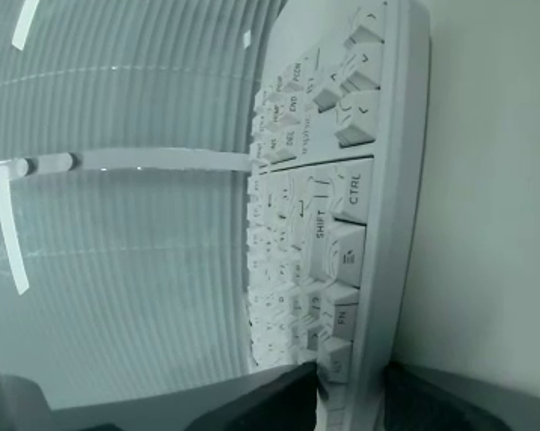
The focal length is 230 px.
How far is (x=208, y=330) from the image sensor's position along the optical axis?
0.468 m

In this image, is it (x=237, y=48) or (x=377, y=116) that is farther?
(x=237, y=48)

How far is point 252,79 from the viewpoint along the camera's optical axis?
396 mm

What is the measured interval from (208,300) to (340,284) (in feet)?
1.421

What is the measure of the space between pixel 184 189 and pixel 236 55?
24.7cm

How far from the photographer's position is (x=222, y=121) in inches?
15.90

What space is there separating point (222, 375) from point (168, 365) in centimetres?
12.7

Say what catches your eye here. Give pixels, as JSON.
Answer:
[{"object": "keyboard", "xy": [326, 196]}]

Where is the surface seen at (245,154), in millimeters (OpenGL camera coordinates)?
(-45, 104, -408)

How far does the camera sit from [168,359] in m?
0.456

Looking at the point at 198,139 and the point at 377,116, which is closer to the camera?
the point at 377,116

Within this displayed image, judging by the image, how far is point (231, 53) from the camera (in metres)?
0.385

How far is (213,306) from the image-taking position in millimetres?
462

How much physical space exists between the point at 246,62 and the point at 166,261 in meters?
0.376

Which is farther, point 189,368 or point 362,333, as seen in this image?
point 189,368

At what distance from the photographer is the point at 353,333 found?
0.254 ft

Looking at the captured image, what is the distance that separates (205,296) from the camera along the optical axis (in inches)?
17.97

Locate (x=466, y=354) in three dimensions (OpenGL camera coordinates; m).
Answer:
(0.065, -0.049, -0.049)
